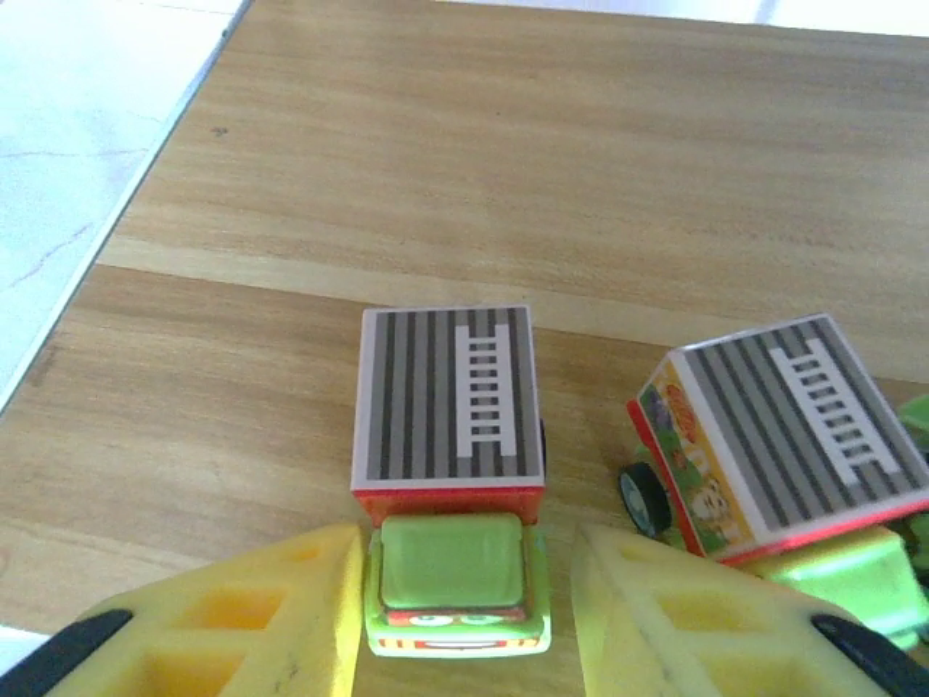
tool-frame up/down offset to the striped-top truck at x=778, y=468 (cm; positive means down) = -2.5
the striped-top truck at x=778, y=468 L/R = right
